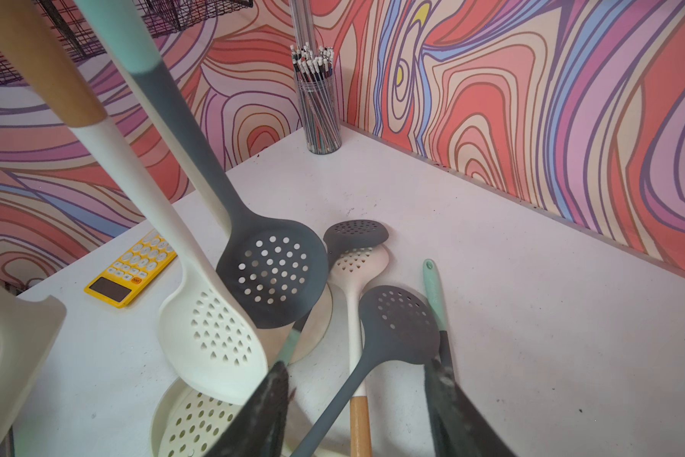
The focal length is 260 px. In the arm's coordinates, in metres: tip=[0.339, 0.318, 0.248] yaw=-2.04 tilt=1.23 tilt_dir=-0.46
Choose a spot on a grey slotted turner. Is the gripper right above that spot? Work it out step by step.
Grey slotted turner: at (401, 327)
Where the gripper would land: (364, 446)
Error right in the image ≈ 0.044 m
Error up in the image ≈ 0.096 m
Image right, in the arm's axes = (cos(yaw), sin(yaw)) = (cos(-2.04), sin(-2.04)) = (-0.452, -0.892)
Image up, in the arm's axes = (-sin(yaw), cos(yaw)) = (0.892, -0.452)
Move = error right × image right + error up × image up = 0.044 × (-0.452, -0.892) + 0.096 × (0.892, -0.452) = (0.066, -0.083) m
Goal = tip + move = (0.339, 0.318) + (0.066, -0.083) = (0.405, 0.235) m
Length of the move = √(0.066² + (-0.083)²) = 0.106 m
Lined up (within 0.02 m)? 0.106 ≥ 0.02, so no
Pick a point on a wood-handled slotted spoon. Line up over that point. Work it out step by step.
Wood-handled slotted spoon: at (212, 349)
Where the gripper would land: (364, 446)
Error right in the image ≈ -0.136 m
Error up in the image ≈ 0.059 m
Image right, in the arm's axes = (cos(yaw), sin(yaw)) = (cos(-2.04), sin(-2.04)) = (-0.452, -0.892)
Image up, in the arm's axes = (-sin(yaw), cos(yaw)) = (0.892, -0.452)
Move = error right × image right + error up × image up = -0.136 × (-0.452, -0.892) + 0.059 × (0.892, -0.452) = (0.114, 0.095) m
Goal = tip + move = (0.339, 0.318) + (0.114, 0.095) = (0.453, 0.413) m
Length of the move = √(0.114² + 0.095²) = 0.148 m
Lined up before moving (within 0.02 m)? 0.148 ≥ 0.02, so no
